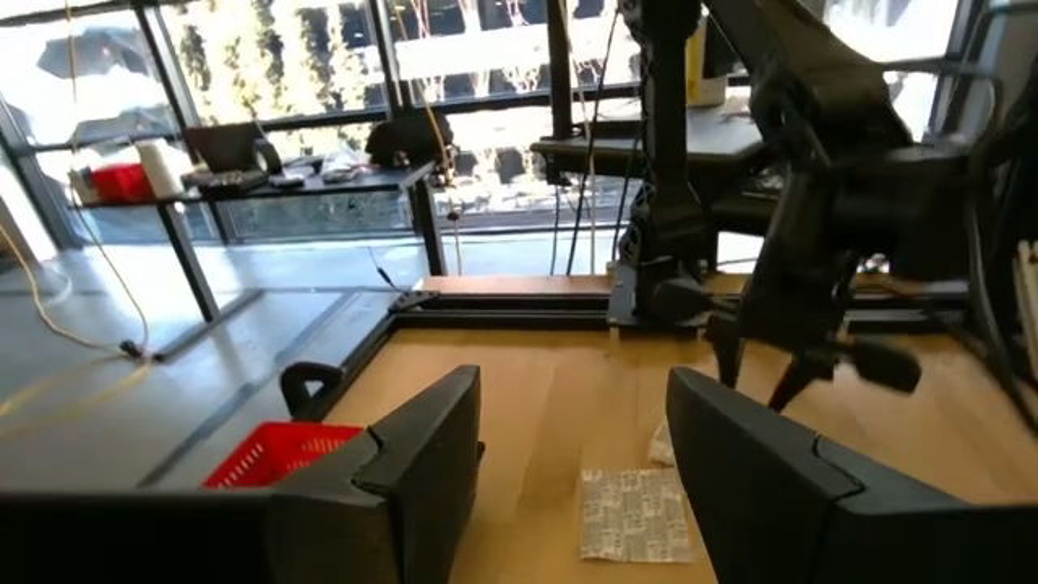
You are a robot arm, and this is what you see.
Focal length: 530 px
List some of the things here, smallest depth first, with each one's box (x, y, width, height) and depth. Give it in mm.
- red object: [204, 422, 159, 66]; 488 mm
- black desk: [81, 162, 365, 198]; 1865 mm
- white paper roll: [135, 140, 48, 58]; 2067 mm
- red object: [91, 164, 63, 39]; 2087 mm
- black laptop: [185, 122, 79, 52]; 2255 mm

